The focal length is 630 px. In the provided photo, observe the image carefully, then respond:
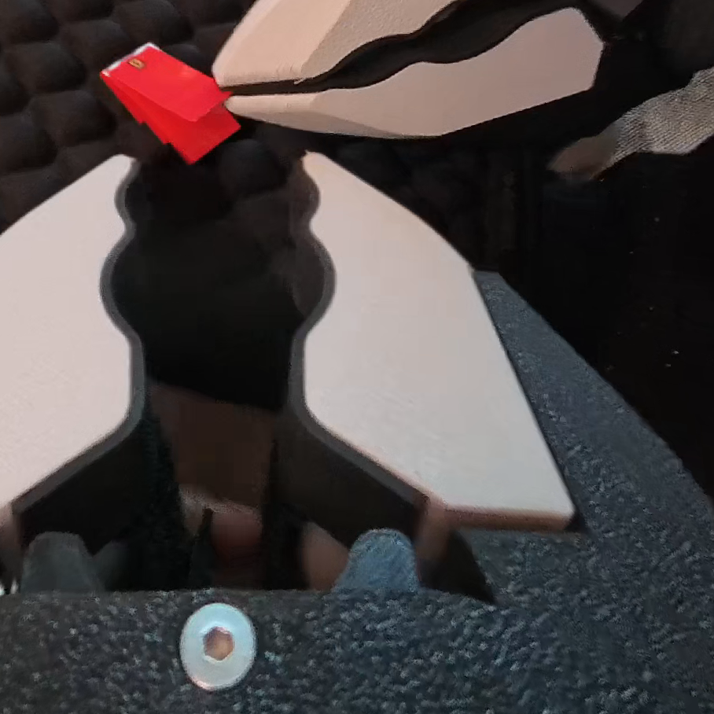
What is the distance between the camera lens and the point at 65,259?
8.9 cm

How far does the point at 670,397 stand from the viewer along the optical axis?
0.208m

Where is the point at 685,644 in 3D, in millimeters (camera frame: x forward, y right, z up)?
(67, 26, -22)

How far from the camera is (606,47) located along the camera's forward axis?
15.3 cm

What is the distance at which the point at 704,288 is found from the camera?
0.220 m

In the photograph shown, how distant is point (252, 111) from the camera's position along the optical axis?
133mm

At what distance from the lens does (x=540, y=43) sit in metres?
0.144

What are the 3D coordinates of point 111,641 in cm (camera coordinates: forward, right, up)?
(5.4, -2.0, -2.2)

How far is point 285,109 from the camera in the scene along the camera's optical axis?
0.132 meters

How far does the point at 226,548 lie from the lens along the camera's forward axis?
150 millimetres

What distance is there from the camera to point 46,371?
0.075m
